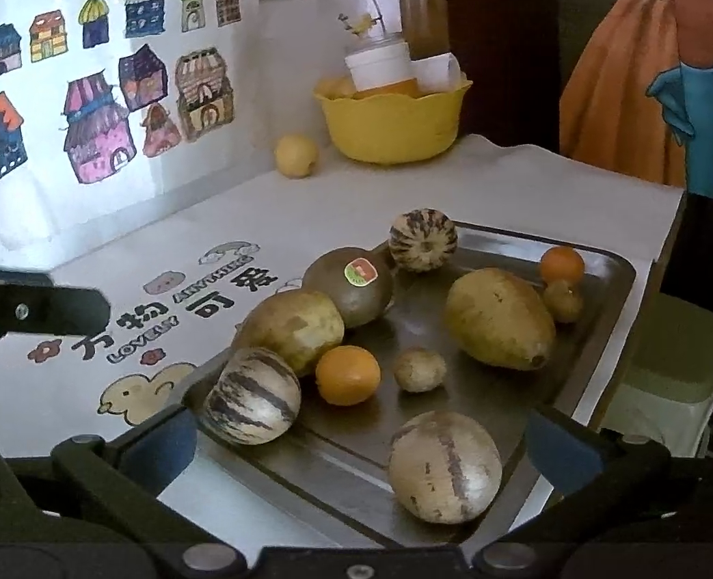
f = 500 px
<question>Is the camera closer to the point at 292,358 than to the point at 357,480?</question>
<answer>nope</answer>
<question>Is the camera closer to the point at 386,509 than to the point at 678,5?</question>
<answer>yep</answer>
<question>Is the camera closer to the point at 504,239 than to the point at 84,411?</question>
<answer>nope</answer>
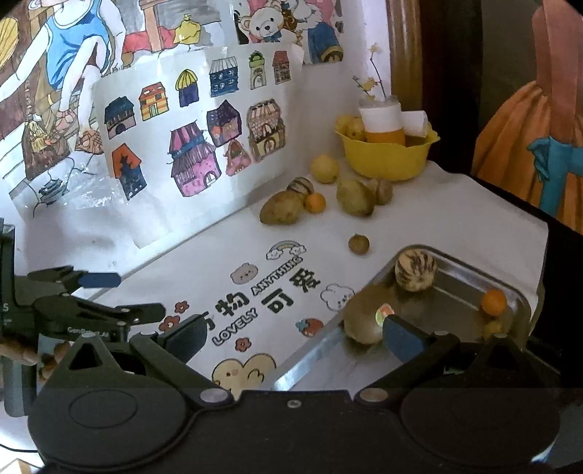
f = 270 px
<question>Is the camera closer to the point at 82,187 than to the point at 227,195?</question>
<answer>yep</answer>
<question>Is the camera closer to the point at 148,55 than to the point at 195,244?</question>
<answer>yep</answer>
